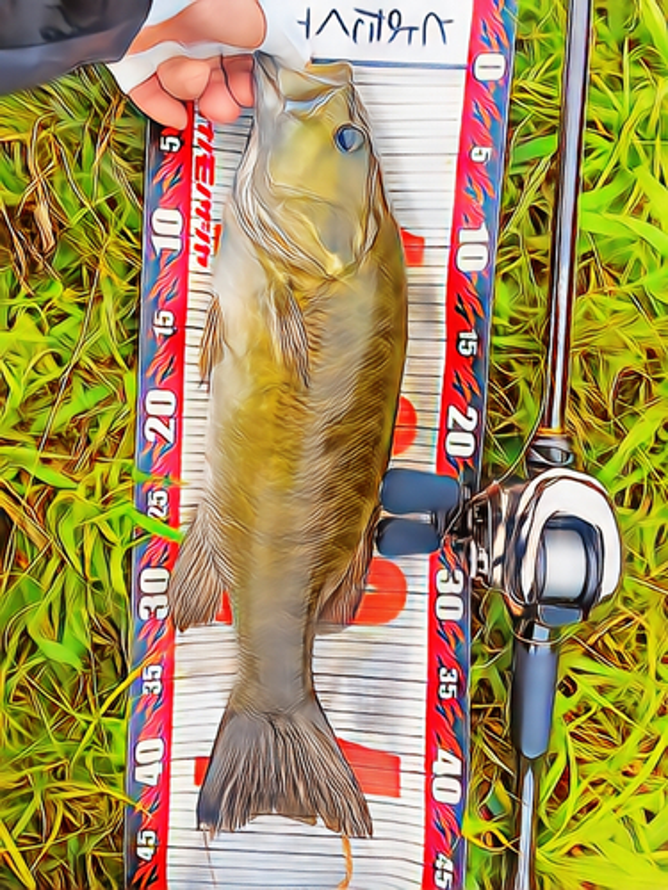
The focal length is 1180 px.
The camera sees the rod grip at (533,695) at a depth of 657 millimetres.
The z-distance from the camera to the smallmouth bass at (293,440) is 667 millimetres.
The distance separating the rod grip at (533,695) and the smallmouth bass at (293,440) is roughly 195 millimetres.
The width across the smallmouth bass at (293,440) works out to 100 millimetres.
